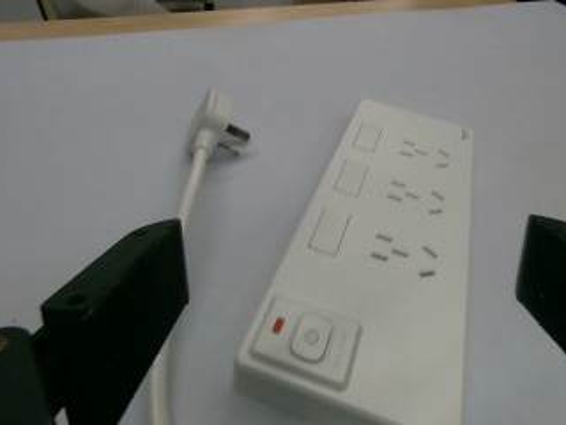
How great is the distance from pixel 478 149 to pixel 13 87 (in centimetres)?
35.6

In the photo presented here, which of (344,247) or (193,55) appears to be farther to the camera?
(193,55)

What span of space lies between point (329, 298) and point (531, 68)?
0.409 m

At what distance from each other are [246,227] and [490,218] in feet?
0.510

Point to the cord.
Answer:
(186, 204)

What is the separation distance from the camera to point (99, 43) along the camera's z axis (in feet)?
1.167

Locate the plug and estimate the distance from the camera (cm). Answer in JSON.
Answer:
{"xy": [218, 131], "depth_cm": 23.7}

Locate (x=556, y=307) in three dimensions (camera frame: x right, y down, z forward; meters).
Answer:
(0.061, 0.021, 0.080)

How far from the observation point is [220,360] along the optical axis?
16.7 cm

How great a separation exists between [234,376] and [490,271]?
5.96 inches

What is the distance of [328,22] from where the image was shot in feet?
1.457

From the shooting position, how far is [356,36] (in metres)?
0.421

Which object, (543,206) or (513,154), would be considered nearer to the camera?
(543,206)

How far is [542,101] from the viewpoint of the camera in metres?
0.357

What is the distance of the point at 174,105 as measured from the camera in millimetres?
298

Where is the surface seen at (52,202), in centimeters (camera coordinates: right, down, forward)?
(-12.8, -0.5, 22.2)

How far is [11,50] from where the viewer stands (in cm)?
33.5

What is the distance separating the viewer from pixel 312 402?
14.0cm

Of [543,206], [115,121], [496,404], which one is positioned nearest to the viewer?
[496,404]
